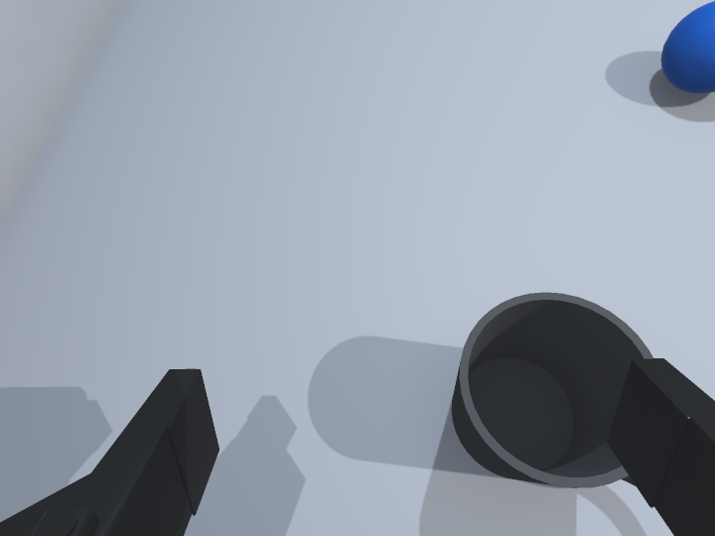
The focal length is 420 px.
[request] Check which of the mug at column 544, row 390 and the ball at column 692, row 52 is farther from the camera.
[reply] ball
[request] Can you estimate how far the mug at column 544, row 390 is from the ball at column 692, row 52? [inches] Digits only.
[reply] 9.4
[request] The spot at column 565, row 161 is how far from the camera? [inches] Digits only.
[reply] 11.7
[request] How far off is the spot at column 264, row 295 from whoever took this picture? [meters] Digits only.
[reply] 0.291
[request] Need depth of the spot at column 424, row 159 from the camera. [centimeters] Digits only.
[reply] 31.8
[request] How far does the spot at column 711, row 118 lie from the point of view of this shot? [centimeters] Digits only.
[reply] 29.1
